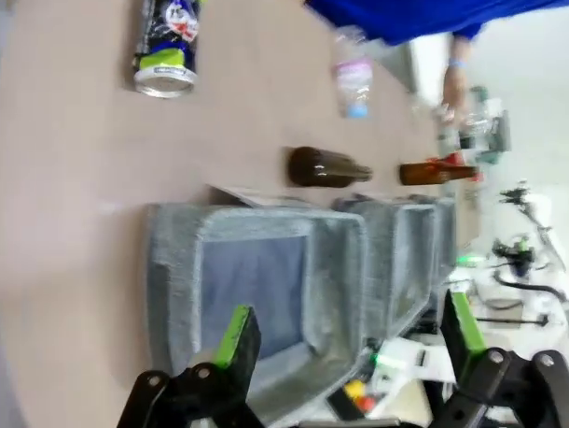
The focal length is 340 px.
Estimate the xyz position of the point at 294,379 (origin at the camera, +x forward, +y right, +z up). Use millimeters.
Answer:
(414, 12, -220)

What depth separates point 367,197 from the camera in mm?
610

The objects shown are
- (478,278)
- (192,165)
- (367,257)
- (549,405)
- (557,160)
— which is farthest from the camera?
(557,160)

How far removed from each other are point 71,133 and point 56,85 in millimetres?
44

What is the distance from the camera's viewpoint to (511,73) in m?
2.449

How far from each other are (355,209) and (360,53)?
0.294 m

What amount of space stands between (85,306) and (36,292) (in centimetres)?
4.6

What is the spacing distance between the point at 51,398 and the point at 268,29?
500mm

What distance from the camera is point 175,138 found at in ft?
1.044

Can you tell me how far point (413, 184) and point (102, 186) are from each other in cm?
73.0

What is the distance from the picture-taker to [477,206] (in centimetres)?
240.4

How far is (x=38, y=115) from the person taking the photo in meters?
0.210

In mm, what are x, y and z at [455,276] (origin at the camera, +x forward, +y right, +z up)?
(1946, 1091, -396)

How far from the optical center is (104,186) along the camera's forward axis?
26.1 centimetres

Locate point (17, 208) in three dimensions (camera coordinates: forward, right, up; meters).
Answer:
(0.200, -0.203, 0.004)

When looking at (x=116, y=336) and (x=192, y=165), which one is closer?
(x=116, y=336)

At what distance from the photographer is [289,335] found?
44.9 centimetres

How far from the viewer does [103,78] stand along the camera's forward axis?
0.253 metres

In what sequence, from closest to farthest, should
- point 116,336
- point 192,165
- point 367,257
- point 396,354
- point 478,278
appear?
point 116,336, point 192,165, point 367,257, point 396,354, point 478,278

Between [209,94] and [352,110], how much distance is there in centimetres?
29.1

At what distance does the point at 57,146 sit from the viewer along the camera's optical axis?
0.225m

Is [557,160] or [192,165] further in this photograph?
[557,160]
